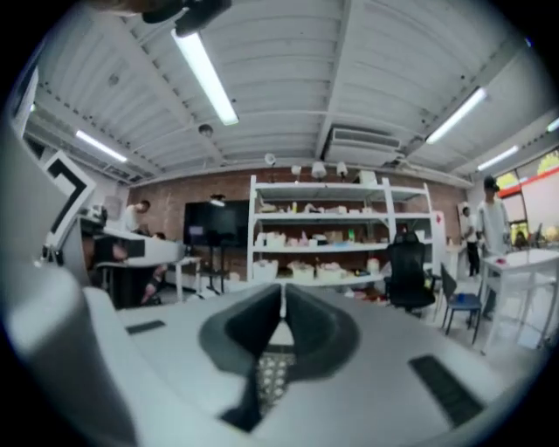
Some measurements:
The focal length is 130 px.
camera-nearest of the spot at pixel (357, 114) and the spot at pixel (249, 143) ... spot at pixel (357, 114)
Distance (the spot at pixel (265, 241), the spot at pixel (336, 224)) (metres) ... 1.25
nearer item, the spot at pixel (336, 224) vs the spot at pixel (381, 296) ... spot at pixel (381, 296)
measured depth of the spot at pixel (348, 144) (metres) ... 1.81
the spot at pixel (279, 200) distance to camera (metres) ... 2.31
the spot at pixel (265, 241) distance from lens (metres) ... 1.75
